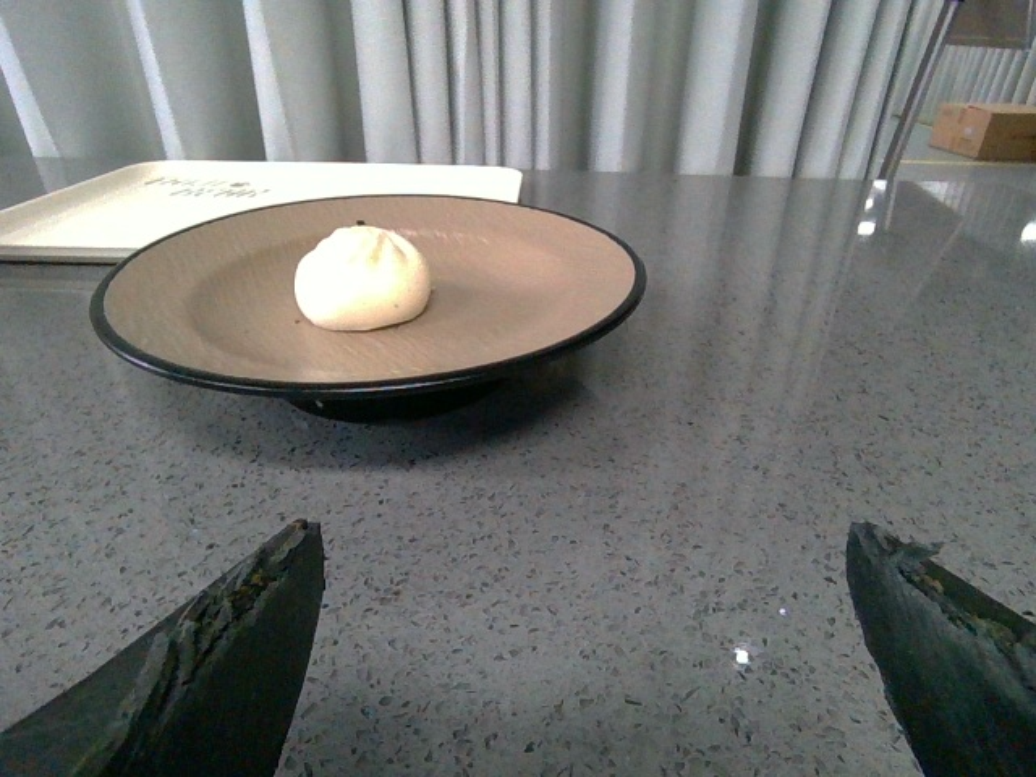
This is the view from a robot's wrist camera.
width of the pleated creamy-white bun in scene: 0.057 m
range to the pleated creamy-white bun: 0.265 m
